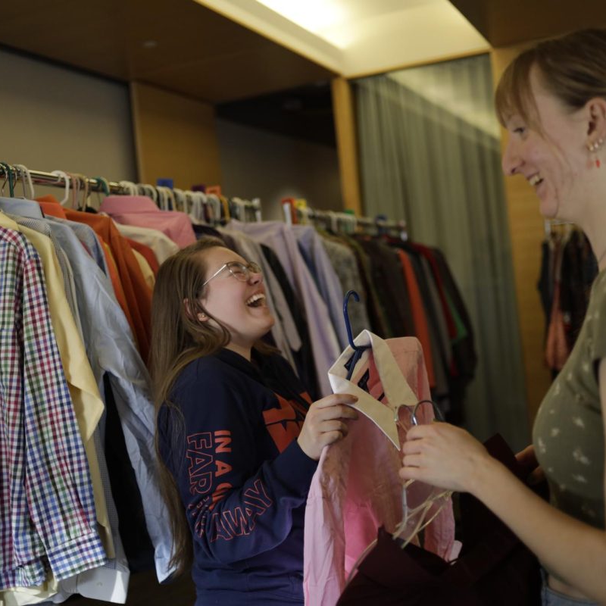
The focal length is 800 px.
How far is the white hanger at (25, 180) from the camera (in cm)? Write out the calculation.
Endpoints: (19, 164), (34, 199)
Real span ≈ 10.7 cm
Apparent span = √((34 - 19)² + (199 - 164)²) = 38 px
Depth = focal length · real span / apparent span = 800 · 10.7 / 38 = 225.3 cm
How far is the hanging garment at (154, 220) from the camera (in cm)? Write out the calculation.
Endpoints: (102, 200), (196, 238)
Real span ≈ 33.3 cm
Apparent span = √((196 - 102)² + (238 - 200)²) = 101 px
Depth = focal length · real span / apparent span = 800 · 33.3 / 101 = 263.8 cm
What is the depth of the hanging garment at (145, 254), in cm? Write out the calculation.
Endpoints: (127, 237), (157, 273)
Real span ≈ 14.2 cm
Apparent span = √((157 - 127)² + (273 - 237)²) = 47 px
Depth = focal length · real span / apparent span = 800 · 14.2 / 47 = 241.7 cm
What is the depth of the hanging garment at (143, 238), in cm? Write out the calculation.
Endpoints: (116, 222), (164, 260)
Real span ≈ 19.2 cm
Apparent span = √((164 - 116)² + (260 - 222)²) = 61 px
Depth = focal length · real span / apparent span = 800 · 19.2 / 61 = 251.8 cm
